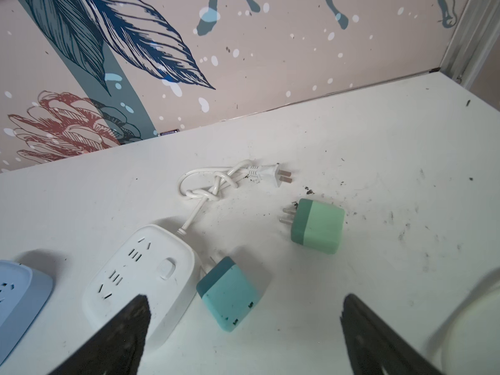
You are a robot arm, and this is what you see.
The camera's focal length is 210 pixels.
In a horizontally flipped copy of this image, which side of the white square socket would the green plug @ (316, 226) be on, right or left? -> left
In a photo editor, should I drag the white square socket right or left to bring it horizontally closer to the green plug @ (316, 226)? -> right
